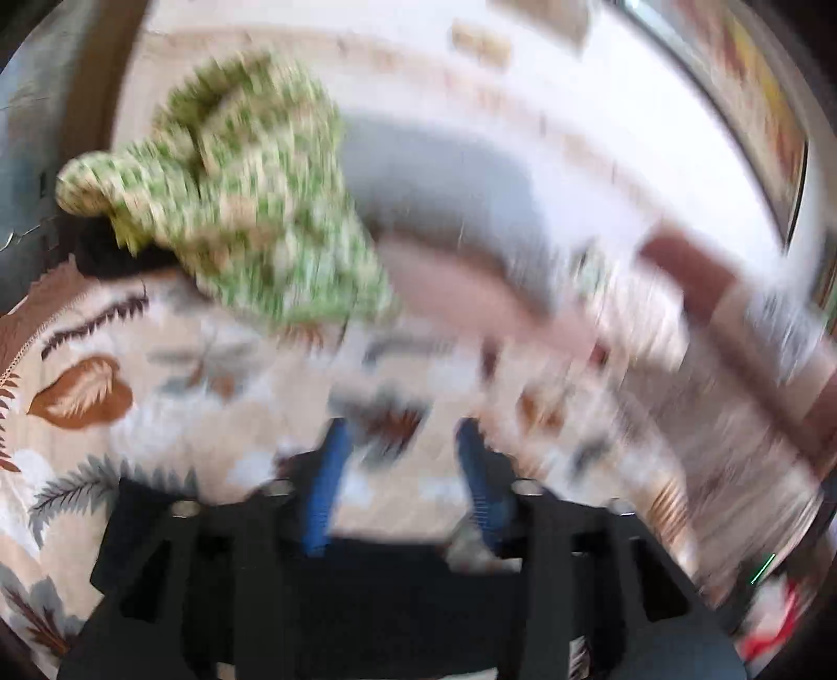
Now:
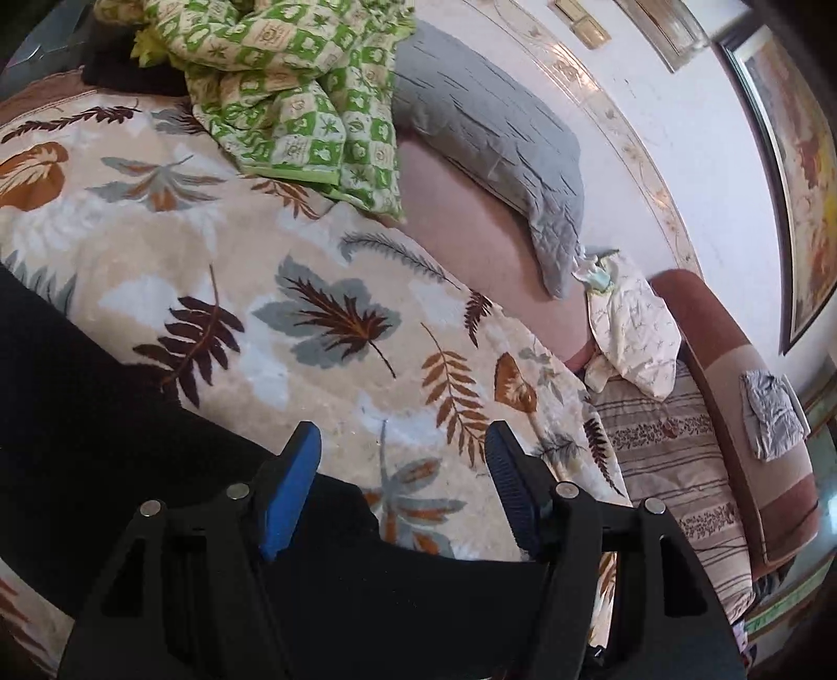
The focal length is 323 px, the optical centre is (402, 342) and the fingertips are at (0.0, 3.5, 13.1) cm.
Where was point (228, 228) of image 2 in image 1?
[282, 390]
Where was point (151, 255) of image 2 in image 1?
[245, 439]
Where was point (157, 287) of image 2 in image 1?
[259, 458]
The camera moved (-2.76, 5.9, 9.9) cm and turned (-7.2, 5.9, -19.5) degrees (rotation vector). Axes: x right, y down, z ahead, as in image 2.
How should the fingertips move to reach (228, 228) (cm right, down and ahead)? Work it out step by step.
Same point in image 1: (282, 390)
Lens distortion: too large to triangulate
Depth ≈ 24.6 cm
Right of the camera ≈ -15.5 cm
Down from the camera ≈ -10.1 cm
From the fingertips = (right, down, depth) − fingertips = (-15.5, -10.1, 24.6) − (0.0, 3.5, 13.1) = (-15.5, -13.6, 11.5) cm
Would the fingertips close on that exact spot? no
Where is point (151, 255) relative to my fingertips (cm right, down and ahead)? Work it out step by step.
Same point in image 1: (245, 439)
Lens distortion: too large to triangulate
Depth ≈ 16.0 cm
Right of the camera ≈ -16.6 cm
Down from the camera ≈ -5.7 cm
From the fingertips = (right, down, depth) − fingertips = (-16.6, -5.7, 16.0) − (0.0, 3.5, 13.1) = (-16.6, -9.2, 2.9) cm
Would the fingertips close on that exact spot? no
